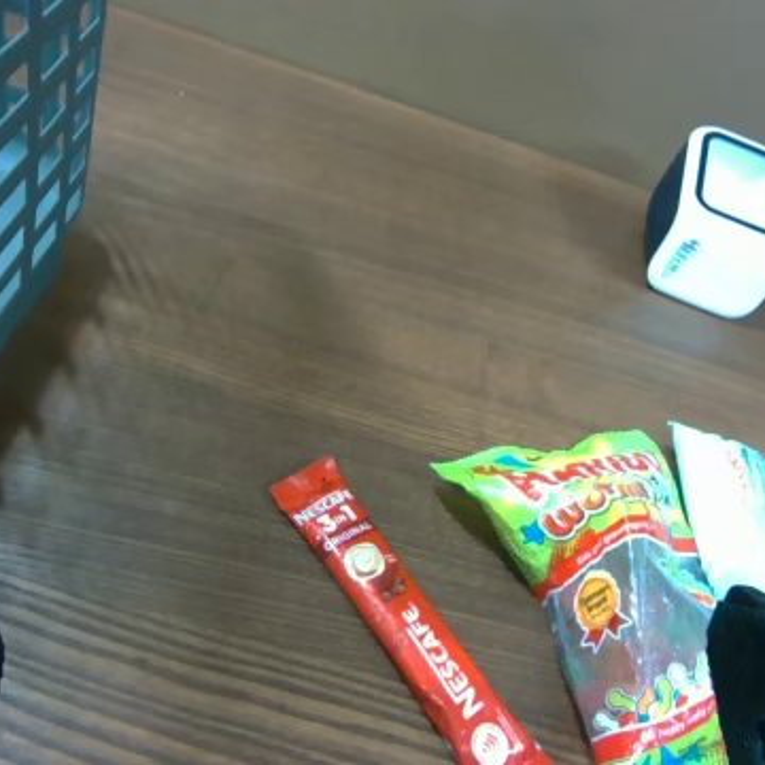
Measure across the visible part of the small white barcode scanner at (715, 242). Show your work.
True size ≈ 13.7 cm
Edge pixels: (691, 304), (756, 142)
Apparent size = √((756 - 691)² + (304 - 142)²) = 175 px
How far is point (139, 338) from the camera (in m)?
0.358
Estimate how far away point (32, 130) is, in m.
0.254
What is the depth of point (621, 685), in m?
0.268
